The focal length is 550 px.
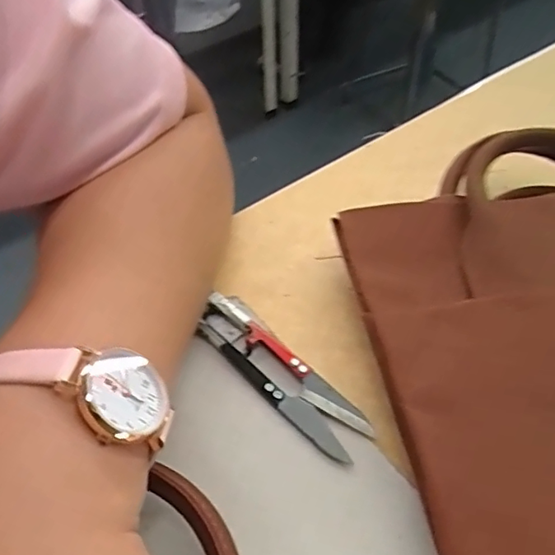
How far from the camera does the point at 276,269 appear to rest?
0.292 m

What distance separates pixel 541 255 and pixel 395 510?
0.431ft

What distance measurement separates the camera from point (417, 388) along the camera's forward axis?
212 millimetres

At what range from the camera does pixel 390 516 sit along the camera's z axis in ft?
0.679

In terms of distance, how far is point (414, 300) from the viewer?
0.785ft

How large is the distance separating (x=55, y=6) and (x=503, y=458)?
8.66 inches

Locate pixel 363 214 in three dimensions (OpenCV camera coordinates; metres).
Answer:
(0.043, -0.031, 0.275)

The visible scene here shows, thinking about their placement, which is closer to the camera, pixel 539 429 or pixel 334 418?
pixel 539 429

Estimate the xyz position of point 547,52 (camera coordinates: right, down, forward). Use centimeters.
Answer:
(23.3, -19.4, 47.5)

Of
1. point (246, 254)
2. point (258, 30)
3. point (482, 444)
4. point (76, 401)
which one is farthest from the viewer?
point (258, 30)

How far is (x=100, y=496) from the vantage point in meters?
0.144

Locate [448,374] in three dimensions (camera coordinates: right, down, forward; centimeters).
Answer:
(6.6, 3.8, 21.4)

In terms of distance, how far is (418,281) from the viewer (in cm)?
24.8

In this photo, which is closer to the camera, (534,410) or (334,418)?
(534,410)

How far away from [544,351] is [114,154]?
0.193m

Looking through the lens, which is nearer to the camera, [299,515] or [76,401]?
[76,401]

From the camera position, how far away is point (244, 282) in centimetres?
29.0

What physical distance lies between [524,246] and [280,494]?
6.13 inches

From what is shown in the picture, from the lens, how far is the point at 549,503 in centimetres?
18.9

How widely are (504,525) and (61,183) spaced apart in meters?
0.206

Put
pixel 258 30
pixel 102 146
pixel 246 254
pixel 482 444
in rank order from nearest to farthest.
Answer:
pixel 482 444
pixel 102 146
pixel 246 254
pixel 258 30

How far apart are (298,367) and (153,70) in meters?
0.143

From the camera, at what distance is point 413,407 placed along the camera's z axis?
208 millimetres
